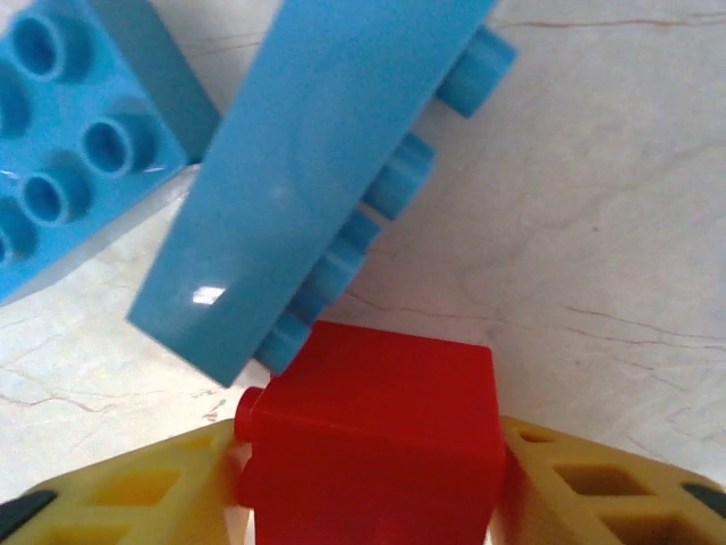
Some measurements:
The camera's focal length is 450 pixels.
Could you estimate how far the surface at x=74, y=258 is from the camera? I need it in inches. 3.9
what is distance of the blue brick at x=301, y=170 to the camera
I need it in inches. 2.1
Which one is closer to the lens, the surface at x=332, y=23 or the surface at x=444, y=402, in this image? surface at x=332, y=23
So how far is the blue brick at x=301, y=170 from the surface at x=522, y=127? I need it in inches. 1.7
Please tell me the depth of the red brick at x=374, y=437 as seen from the camera. I need it in inches. 2.7
How far away from the viewer does the surface at x=81, y=63 sit? I need it in inches. 2.6
Depth reading at the surface at x=522, y=127? I need it in inches. 3.0
Looking at this photo, what's the depth of the surface at x=119, y=36? I need it in inches. 2.6
